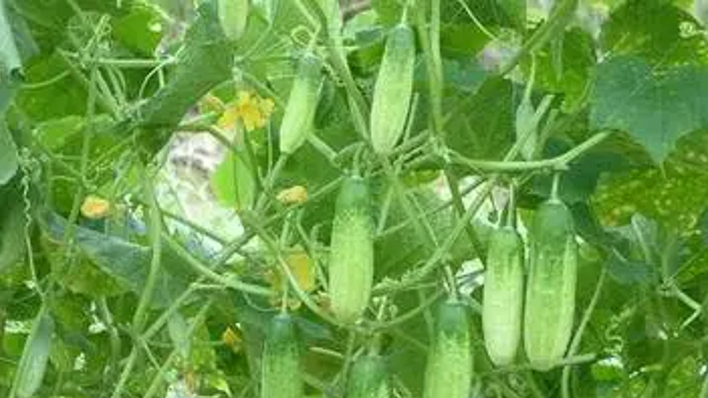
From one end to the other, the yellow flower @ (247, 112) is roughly 0.05 m.
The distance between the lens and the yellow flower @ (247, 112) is 2.26 m.
